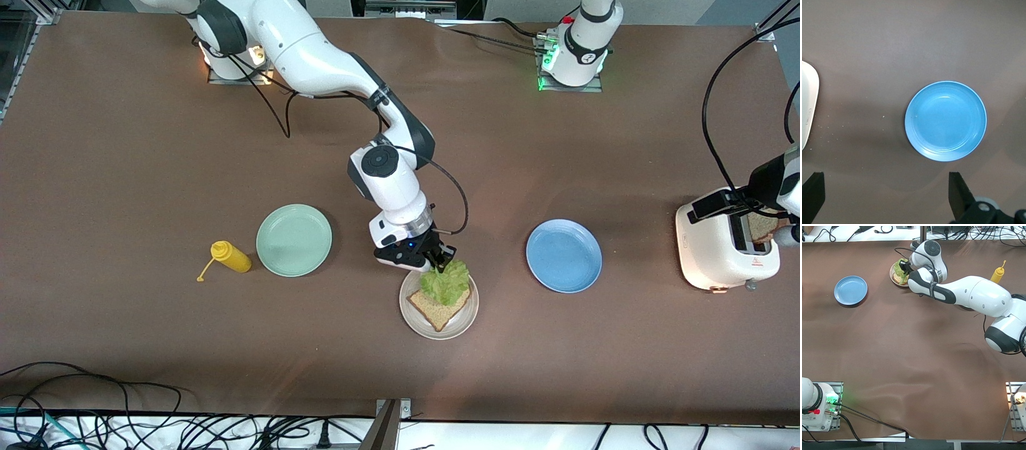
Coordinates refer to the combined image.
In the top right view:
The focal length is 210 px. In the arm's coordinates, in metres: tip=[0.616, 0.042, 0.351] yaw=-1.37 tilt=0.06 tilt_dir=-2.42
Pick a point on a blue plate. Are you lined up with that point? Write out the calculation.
Blue plate: pixel (945, 119)
Where the gripper would land: (892, 102)
Offset right in the picture ≈ 0.132 m
Offset up in the picture ≈ -0.048 m
Picture right, in the arm's axes = (cos(yaw), sin(yaw)) = (cos(-1.37), sin(-1.37)) = (0.199, -0.980)
Picture up, in the arm's axes = (-sin(yaw), cos(yaw)) = (0.980, 0.199)
Move = offset right × picture right + offset up × picture up = 0.132 × (0.199, -0.980) + (-0.048) × (0.980, 0.199) = (-0.021, -0.139) m
New position = tip + move = (0.616, 0.042) + (-0.021, -0.139) = (0.595, -0.097) m
Length of the move = √((-0.021)² + (-0.139)²) = 0.141 m
Lined up (within 0.02 m)? 0.141 ≥ 0.02, so no
